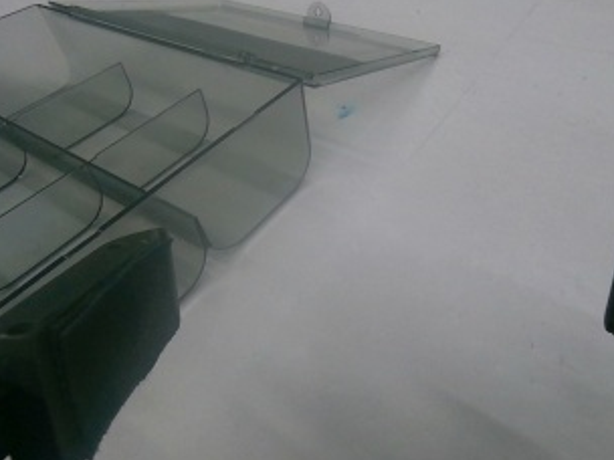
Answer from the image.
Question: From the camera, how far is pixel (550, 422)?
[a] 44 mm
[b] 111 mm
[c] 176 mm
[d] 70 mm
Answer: b

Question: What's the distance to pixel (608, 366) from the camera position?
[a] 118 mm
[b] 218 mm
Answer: a

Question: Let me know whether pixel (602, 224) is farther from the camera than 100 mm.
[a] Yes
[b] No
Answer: a

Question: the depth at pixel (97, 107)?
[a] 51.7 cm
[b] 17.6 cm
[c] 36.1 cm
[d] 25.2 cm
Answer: d

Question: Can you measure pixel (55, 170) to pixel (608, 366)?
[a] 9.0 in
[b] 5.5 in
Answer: a

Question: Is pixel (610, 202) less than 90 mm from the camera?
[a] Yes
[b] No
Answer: b

